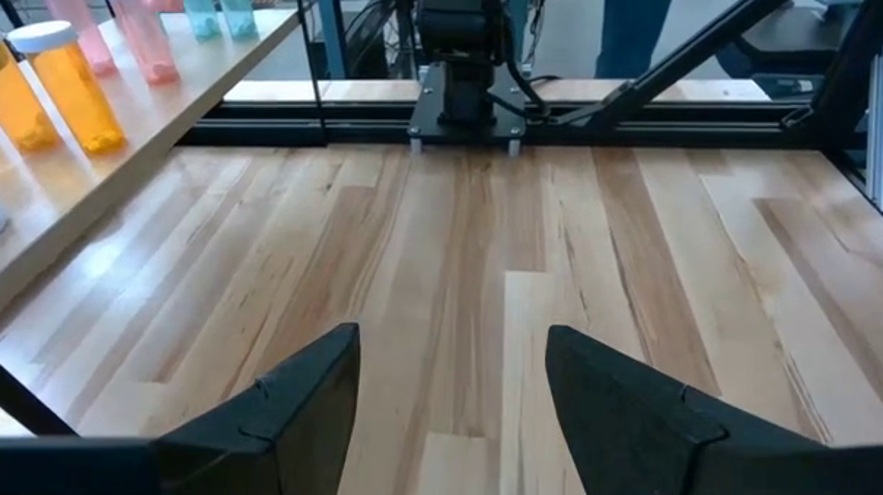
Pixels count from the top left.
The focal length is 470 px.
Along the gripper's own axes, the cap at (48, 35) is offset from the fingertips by 19cm to the left, 8cm up and 15cm forward.
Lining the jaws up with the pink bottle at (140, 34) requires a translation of 20cm to the left and 10cm up.
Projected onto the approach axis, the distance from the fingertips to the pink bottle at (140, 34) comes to 25cm.
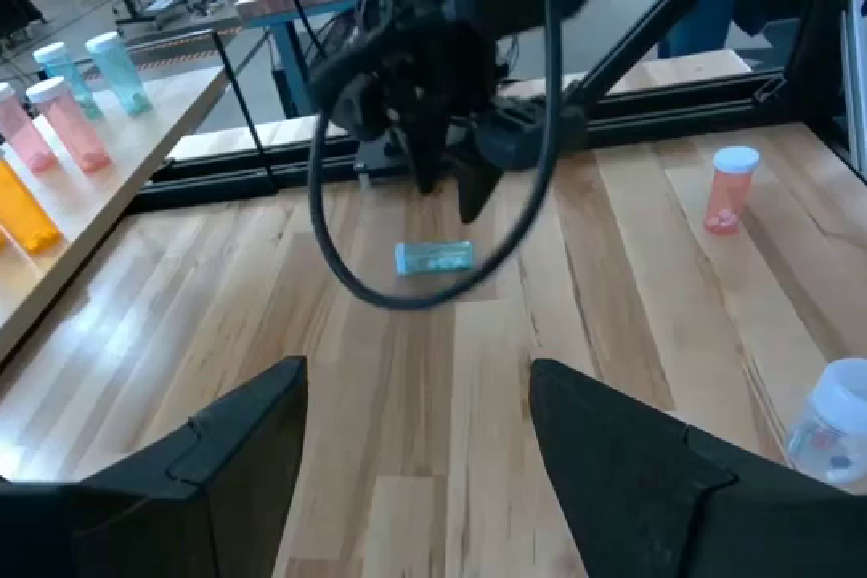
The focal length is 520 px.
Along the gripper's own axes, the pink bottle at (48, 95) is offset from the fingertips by 24cm to the left, 6cm up and 28cm forward.
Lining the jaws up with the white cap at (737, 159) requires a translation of 25cm to the right and 2cm up.
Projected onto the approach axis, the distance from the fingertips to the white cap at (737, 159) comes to 29cm.
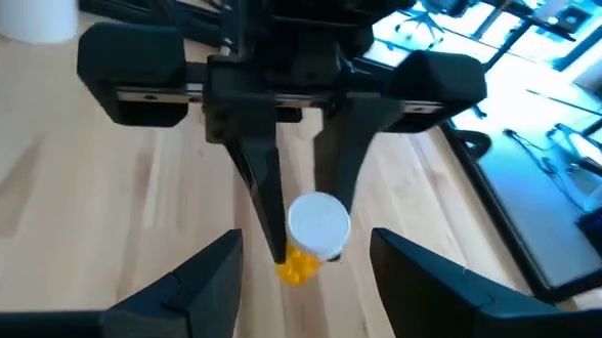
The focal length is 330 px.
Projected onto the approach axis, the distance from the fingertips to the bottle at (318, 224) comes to 2cm.
